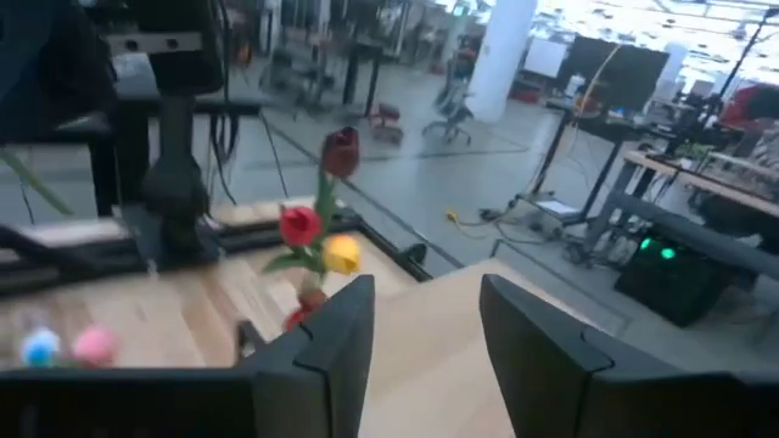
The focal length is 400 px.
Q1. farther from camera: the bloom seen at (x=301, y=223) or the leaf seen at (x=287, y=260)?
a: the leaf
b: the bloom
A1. a

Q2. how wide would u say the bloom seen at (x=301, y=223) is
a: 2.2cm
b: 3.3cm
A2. b

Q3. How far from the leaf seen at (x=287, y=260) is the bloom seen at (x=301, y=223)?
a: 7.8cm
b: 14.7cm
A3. a

